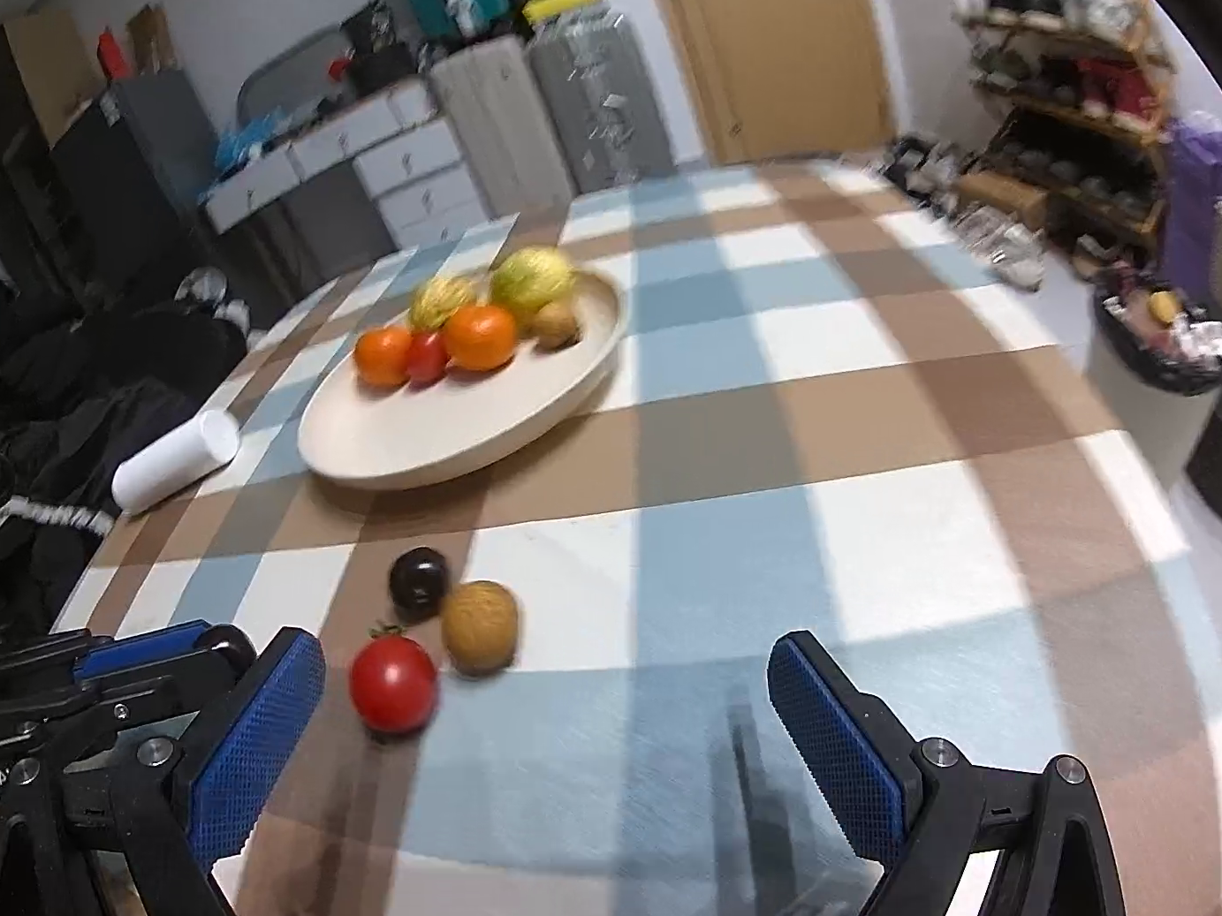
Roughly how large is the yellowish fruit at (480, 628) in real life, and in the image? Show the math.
True size ≈ 3.0 cm
Edges: (480, 581), (480, 674)
Apparent size = 674 - 581 = 93 px
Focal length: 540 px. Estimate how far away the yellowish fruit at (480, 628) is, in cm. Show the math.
Depth = focal length · true size / apparent size = 540 · 3.0 / 93 = 17.4 cm
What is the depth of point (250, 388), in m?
0.474
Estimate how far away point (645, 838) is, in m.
0.119
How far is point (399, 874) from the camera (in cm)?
12.8
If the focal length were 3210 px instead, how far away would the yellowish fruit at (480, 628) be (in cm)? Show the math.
Depth = focal length · true size / apparent size = 3210 · 3.0 / 93 = 103.5 cm
